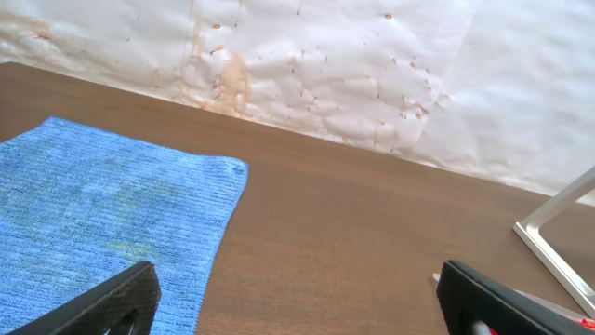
[INFO] approach-axis distance from fingertips to the blue cloth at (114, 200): 20 cm
[INFO] end effector lateral offset to the blue cloth: left: 21 cm
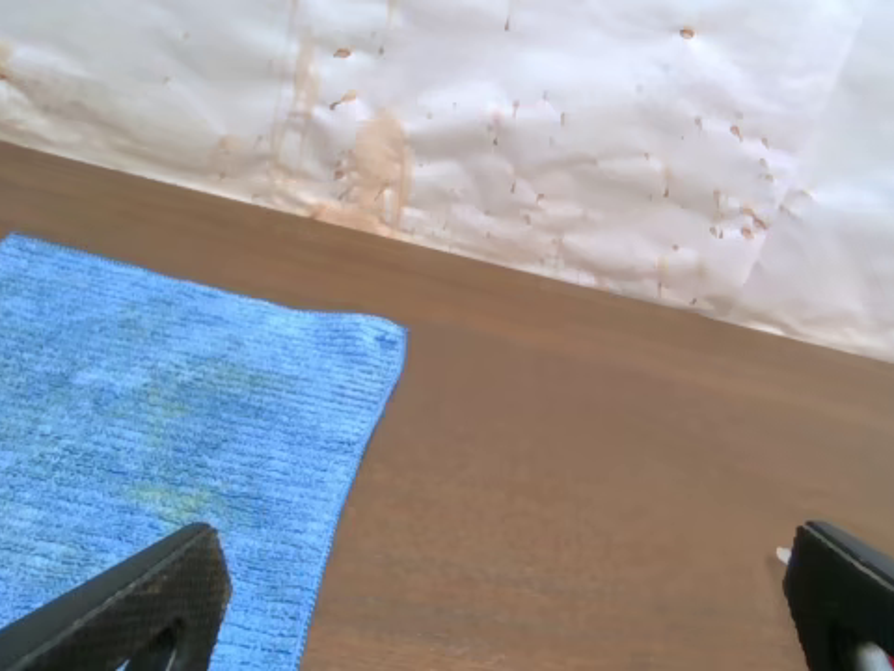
[INFO] approach-axis distance from fingertips to the blue cloth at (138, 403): 20 cm
[INFO] end effector lateral offset to the blue cloth: left: 21 cm
